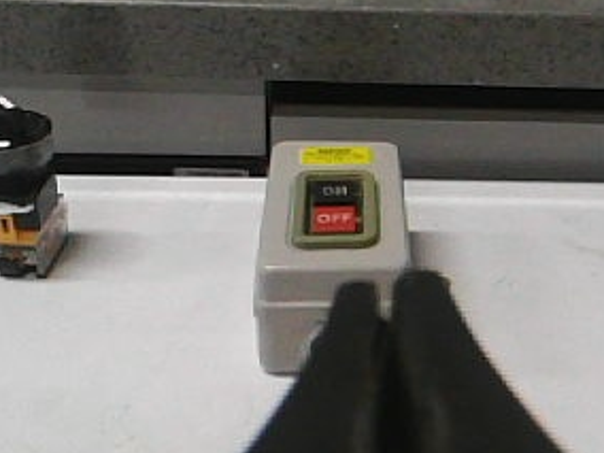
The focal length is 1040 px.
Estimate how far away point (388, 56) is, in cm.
50.5
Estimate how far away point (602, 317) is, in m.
0.439
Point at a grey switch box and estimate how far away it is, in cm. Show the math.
Position in the image: (332, 228)
Endpoints: (258, 258), (409, 258)
Size in the image = 409 - 258 = 151 px
True size ≈ 5.6 cm
Depth = focal length * true size / size in the image = 1040 * 5.6 / 151 = 38.6 cm
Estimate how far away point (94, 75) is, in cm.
50.9
